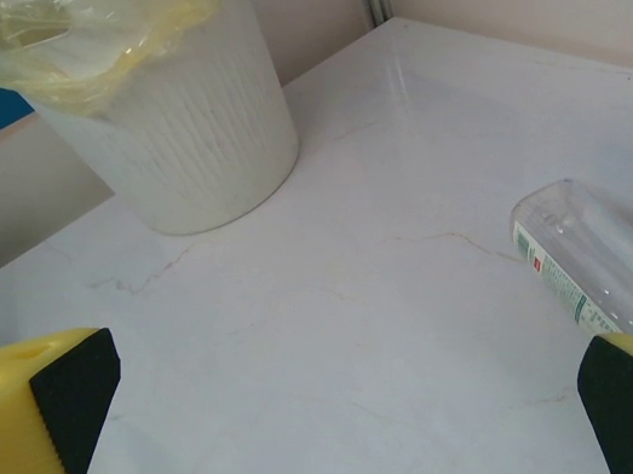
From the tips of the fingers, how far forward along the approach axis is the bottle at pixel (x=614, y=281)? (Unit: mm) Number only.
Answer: 180
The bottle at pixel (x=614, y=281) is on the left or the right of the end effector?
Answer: right
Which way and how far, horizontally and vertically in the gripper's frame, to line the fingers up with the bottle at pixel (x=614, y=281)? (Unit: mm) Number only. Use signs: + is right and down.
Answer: (175, 123)
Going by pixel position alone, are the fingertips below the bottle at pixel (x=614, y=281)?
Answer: yes
